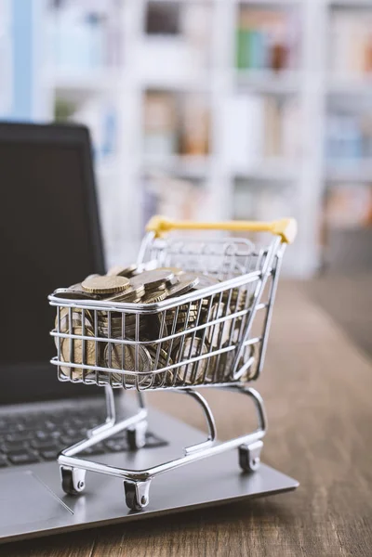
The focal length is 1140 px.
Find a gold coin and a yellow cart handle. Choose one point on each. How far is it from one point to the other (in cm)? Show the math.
Gold coin: at (78, 353), depth ~ 48.9 cm
Yellow cart handle: at (232, 226), depth ~ 57.2 cm
Offset across the image ~ 9.1 cm
Depth offset = 57.2 - 48.9 = 8.3 cm
Distance = sqrt(offset across the image**2 + depth offset**2) = sqrt(9.1**2 + 8.3**2) = 12.3 cm
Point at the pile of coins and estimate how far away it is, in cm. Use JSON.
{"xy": [149, 330], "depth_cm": 48.3}
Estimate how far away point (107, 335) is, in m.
0.48
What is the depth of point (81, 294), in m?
0.48
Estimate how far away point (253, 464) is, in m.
0.53
